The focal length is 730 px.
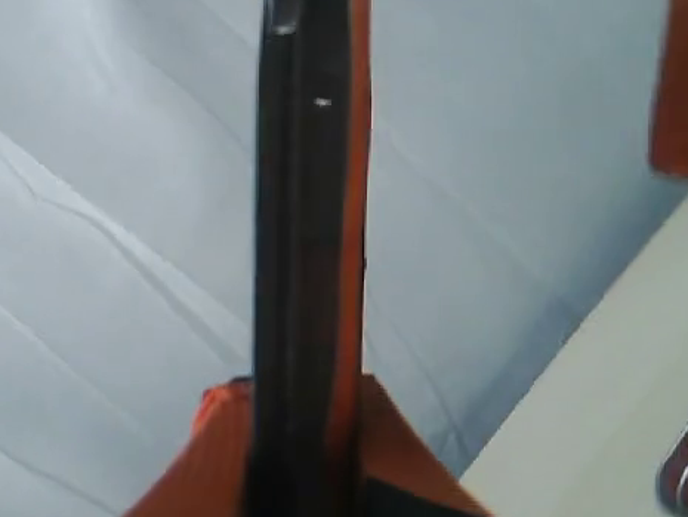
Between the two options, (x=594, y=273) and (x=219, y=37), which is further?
(x=594, y=273)

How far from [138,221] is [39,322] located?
0.139 m

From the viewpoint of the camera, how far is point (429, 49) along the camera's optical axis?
32.26 inches

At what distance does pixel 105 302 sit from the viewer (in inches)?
28.61

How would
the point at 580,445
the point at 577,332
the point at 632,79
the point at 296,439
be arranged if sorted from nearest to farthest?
the point at 296,439 → the point at 580,445 → the point at 577,332 → the point at 632,79

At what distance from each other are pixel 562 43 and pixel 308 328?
0.851m

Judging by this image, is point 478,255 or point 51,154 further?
point 478,255

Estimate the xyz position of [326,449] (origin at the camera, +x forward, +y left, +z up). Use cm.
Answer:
(8.6, 0.2, -2.2)

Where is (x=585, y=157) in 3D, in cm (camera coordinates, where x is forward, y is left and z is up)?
(86.6, -27.8, 11.7)

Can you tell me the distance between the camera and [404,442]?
9.4cm

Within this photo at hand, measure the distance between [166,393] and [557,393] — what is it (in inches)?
15.49

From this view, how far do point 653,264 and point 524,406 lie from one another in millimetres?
201

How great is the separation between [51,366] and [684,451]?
0.555m

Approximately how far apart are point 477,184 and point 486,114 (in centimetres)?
8.0

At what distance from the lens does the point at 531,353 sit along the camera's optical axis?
0.854 m

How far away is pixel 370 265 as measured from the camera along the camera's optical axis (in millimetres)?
804

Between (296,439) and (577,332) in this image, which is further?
(577,332)

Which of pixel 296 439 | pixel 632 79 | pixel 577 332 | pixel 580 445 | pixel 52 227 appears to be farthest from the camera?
pixel 632 79

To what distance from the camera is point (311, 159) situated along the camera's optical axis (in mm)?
82

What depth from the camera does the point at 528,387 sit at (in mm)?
853

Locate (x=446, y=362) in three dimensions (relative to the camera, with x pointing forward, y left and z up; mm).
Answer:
(828, -113, -115)

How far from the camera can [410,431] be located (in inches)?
3.83

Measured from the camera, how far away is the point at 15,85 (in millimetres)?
699
